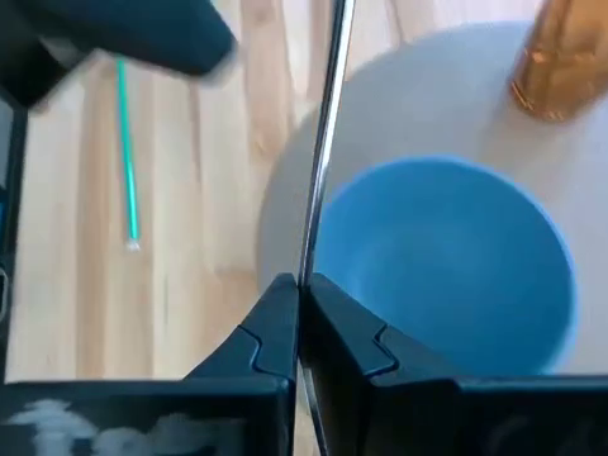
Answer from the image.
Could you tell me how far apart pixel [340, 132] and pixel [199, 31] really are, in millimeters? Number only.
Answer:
273
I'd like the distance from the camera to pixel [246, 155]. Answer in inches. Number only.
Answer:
14.0
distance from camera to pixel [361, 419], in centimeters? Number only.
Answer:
6.6
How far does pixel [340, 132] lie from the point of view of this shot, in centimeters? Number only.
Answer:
34.9
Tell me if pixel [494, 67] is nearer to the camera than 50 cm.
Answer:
Yes.
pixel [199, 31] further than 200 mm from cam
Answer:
No.
